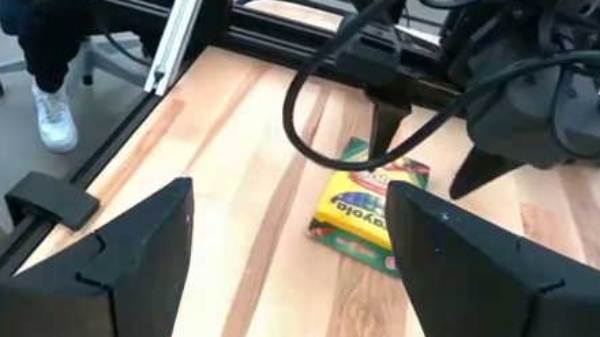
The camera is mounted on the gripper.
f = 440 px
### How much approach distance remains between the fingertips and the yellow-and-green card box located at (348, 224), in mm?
174 mm.

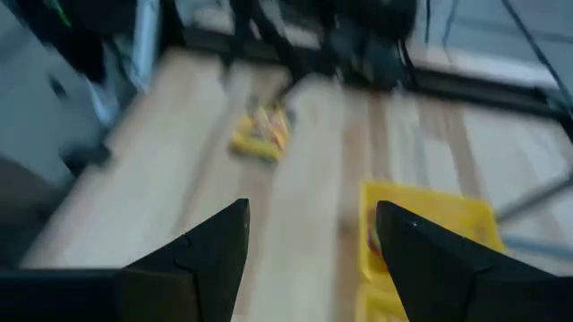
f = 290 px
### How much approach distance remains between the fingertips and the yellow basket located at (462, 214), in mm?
209 mm.

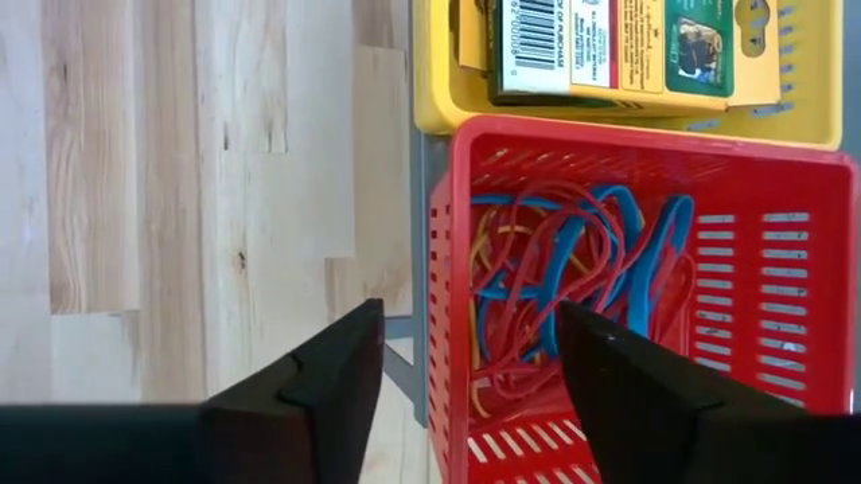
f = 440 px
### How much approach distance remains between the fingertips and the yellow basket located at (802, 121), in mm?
68 mm.

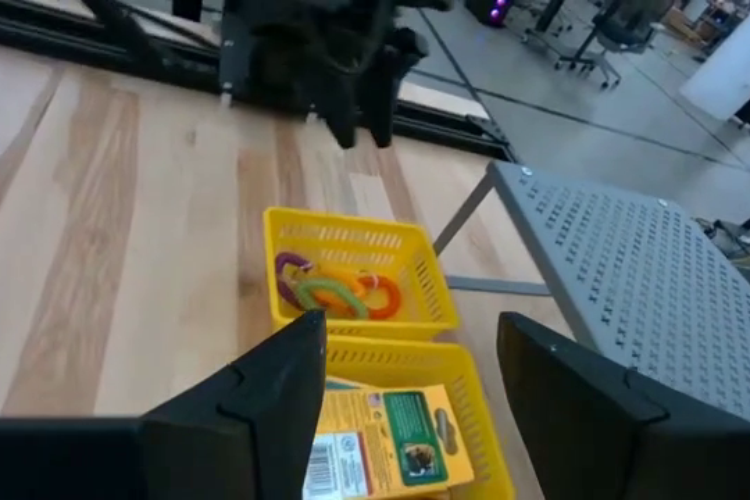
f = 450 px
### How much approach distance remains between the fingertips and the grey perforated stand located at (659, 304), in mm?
180 mm.

